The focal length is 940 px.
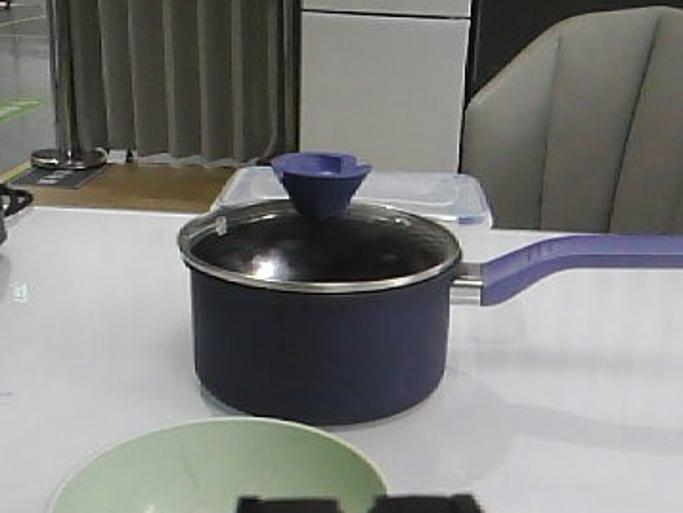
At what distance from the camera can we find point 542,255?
1.857 feet

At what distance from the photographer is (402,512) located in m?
0.110

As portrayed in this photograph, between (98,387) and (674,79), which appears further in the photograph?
(674,79)

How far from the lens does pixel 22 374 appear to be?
59.1 cm

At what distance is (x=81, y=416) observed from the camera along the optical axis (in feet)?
1.786

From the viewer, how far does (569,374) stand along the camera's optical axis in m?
0.617

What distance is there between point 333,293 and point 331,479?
0.120 m

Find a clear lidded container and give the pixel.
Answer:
(368, 190)

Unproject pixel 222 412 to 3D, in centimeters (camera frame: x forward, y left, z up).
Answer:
(55.5, 7.1, -9.3)

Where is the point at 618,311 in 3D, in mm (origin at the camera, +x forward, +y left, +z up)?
(726, -213, -42)

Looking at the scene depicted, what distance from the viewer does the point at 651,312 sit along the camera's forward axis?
2.374 feet

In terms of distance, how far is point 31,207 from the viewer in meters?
0.933

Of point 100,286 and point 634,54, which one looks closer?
point 100,286

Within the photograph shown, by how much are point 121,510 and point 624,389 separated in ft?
1.093

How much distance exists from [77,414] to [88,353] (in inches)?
3.31

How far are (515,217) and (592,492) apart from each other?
1.177 m

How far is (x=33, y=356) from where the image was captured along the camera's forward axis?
616mm

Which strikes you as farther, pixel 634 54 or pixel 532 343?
pixel 634 54
